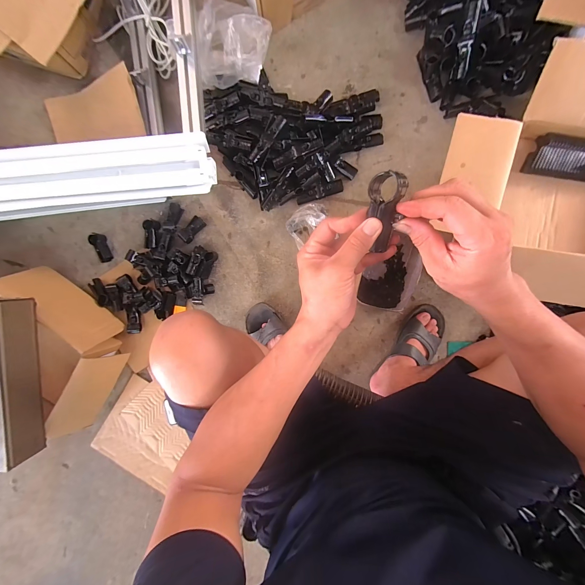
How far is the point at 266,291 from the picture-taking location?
0.741m

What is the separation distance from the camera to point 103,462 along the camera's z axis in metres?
0.837

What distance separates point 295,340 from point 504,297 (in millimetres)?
219

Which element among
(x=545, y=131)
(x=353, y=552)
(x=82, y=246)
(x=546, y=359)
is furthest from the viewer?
(x=82, y=246)

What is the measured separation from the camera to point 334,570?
0.212m

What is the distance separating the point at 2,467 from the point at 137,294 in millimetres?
498

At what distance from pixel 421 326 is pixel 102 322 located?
87.5cm

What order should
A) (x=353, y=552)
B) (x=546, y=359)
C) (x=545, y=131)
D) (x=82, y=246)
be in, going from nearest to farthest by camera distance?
(x=353, y=552) → (x=546, y=359) → (x=545, y=131) → (x=82, y=246)

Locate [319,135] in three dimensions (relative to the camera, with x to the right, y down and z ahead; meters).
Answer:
(0.069, -0.408, 0.668)

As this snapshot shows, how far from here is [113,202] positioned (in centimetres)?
63.3

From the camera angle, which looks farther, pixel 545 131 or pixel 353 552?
pixel 545 131

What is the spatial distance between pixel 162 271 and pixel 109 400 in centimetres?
43.8

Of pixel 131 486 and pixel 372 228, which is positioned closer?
pixel 372 228

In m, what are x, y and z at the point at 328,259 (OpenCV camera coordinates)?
(0.039, -0.036, 0.280)

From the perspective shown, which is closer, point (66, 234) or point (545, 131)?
point (545, 131)

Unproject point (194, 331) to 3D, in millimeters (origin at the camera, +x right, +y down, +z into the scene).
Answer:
(-132, 52, 344)

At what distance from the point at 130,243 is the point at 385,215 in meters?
0.764

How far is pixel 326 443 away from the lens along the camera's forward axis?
423mm

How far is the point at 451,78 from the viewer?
2.201 ft

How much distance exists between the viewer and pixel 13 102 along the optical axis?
777 mm

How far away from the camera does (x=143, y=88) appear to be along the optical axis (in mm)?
708

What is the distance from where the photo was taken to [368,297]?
2.273 ft

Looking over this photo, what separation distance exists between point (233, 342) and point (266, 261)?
0.403 metres
